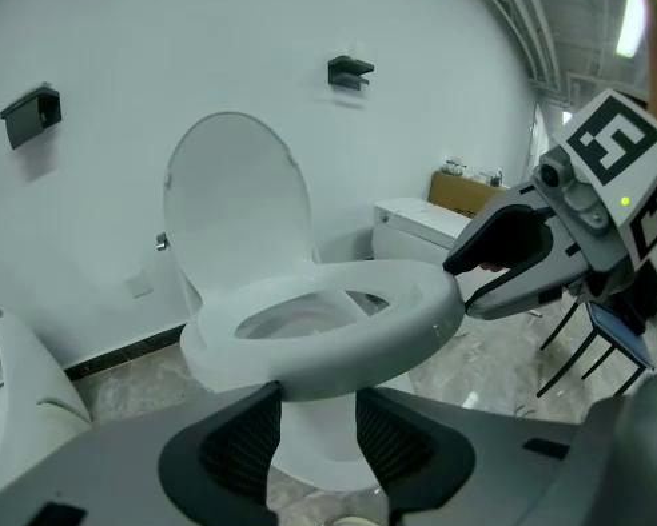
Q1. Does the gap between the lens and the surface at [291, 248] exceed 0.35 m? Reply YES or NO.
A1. YES

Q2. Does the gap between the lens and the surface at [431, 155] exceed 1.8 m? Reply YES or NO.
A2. NO

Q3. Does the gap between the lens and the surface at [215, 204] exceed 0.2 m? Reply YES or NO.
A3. YES

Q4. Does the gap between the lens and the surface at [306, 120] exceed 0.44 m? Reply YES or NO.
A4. YES

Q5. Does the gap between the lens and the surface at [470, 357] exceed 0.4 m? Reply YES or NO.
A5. YES

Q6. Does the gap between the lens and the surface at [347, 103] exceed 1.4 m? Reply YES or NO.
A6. NO

